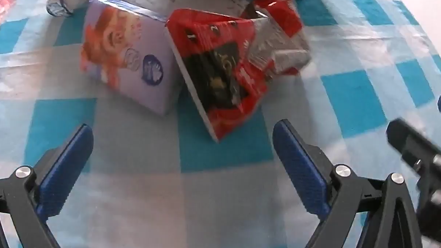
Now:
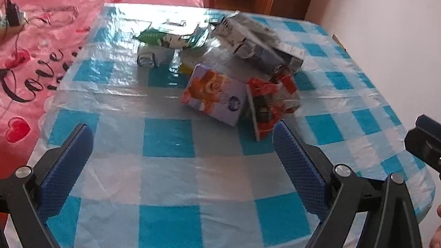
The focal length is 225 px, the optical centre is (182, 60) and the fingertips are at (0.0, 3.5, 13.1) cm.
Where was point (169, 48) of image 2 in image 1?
out of view
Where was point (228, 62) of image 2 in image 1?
out of view
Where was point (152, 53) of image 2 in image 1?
out of view
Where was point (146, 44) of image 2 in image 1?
out of view
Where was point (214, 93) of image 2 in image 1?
[117, 51]
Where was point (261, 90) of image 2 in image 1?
[203, 38]
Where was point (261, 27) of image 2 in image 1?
out of view
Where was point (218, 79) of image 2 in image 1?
[119, 22]
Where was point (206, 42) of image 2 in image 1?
out of view
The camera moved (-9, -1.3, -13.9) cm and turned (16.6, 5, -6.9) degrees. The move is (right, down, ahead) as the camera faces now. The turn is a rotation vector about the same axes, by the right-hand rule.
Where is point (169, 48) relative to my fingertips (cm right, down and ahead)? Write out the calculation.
Same point in image 1: out of view, so can't triangulate
Depth by eye: about 33.9 cm
Right of the camera = (x - centre x) * depth / focal length = (169 - 182) * 33.9 / 225 = -2.0 cm
Down from the camera = (y - centre y) * depth / focal length = (48 - 60) * 33.9 / 225 = -1.8 cm
From the fingertips = (right, down, depth) - fingertips = (-2.0, -1.8, 33.9) - (0.0, 3.5, 13.1) = (-2.0, -5.3, 20.8) cm
If I closed now, would that point be between the fingertips? no
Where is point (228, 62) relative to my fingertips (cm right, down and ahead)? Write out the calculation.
Same point in image 1: out of view, so can't triangulate
Depth by eye: about 31.6 cm
Right of the camera: about 6.7 cm
Down from the camera: about 0.2 cm
From the fingertips = (right, down, depth) - fingertips = (6.7, 0.2, 31.6) - (0.0, 3.5, 13.1) = (6.7, -3.3, 18.5) cm
If I closed now, would that point be between the fingertips? no
